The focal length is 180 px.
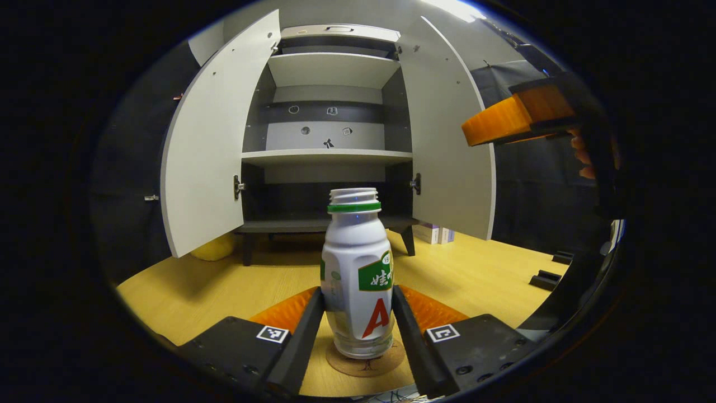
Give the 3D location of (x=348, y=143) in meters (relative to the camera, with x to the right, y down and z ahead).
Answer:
(-0.033, -0.287, 0.702)

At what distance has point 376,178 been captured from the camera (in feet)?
2.31

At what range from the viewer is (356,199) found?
0.11m

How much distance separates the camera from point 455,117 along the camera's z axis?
0.29 metres

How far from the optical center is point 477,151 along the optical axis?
25.9 cm

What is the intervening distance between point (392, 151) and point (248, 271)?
1.743 feet

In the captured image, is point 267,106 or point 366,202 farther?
point 267,106

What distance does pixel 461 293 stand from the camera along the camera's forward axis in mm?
288

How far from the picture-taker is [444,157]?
1.143 feet

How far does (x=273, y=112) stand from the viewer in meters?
0.61

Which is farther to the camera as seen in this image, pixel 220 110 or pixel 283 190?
pixel 283 190

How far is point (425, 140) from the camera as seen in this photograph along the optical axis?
0.40m

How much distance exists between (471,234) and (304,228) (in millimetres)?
371

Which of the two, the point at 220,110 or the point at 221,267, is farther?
the point at 221,267

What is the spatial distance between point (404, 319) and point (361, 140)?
73.4 cm

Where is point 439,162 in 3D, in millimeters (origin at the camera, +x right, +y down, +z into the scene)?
(189, -111, 368)

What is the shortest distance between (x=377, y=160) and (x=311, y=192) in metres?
0.29

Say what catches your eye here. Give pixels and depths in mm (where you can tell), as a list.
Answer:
- round cork coaster (365, 365)
- grey cabinet (330, 157)
- light wood bench (464, 273): 367 mm
- white drink bottle (358, 273): 102 mm
